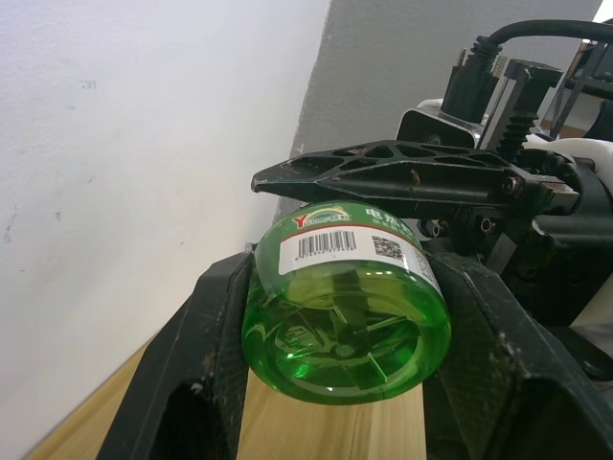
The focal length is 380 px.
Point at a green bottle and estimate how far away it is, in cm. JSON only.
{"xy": [346, 326], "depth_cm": 7.5}
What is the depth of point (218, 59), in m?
0.346
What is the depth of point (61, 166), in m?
0.215
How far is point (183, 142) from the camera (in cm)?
33.2
